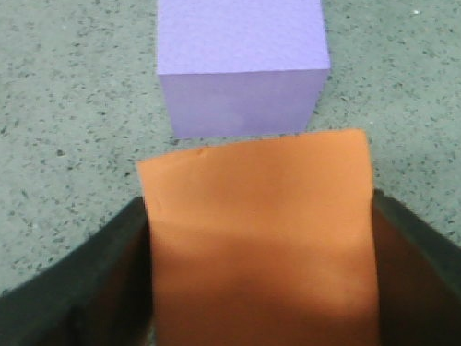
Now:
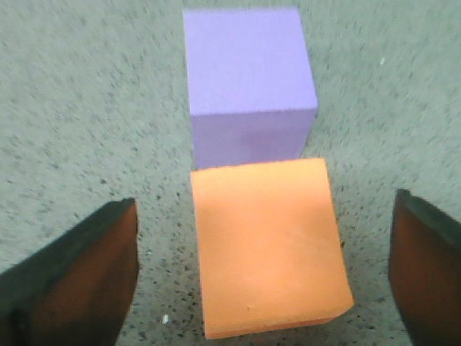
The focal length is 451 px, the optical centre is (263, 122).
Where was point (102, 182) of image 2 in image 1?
[59, 153]
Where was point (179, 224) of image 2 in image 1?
hidden
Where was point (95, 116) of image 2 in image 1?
[55, 71]
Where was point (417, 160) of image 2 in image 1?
[454, 136]
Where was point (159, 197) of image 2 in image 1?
[127, 174]
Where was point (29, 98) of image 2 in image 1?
out of view
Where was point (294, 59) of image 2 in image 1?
[300, 0]
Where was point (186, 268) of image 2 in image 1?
hidden
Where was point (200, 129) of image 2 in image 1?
[173, 90]
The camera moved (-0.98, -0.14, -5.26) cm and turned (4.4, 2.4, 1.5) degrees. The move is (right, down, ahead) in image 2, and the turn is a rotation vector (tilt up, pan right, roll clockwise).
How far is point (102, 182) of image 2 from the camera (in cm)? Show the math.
Same point in image 1: (59, 153)
Lens distortion: small
Corrected for the turn = (59, 153) rotated by (-4.4, -2.4, -1.5) degrees = (35, 195)
Shift in x = 35 − 102 = -67 px
Pixels from centre = 35 − 263 = -228 px
Depth = (focal length × move right − pixels from centre × move ahead) ÷ shift = (451 × (-0.98) − (-228) × (-5.26)) ÷ (-67) = (-441.98 − 1199.28) ÷ (-67) = -1641.26 ÷ (-67) = 24.5 cm
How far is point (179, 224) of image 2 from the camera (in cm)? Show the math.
Same point in image 1: hidden, so can't triangulate
Depth by eye ≈ 24.0 cm
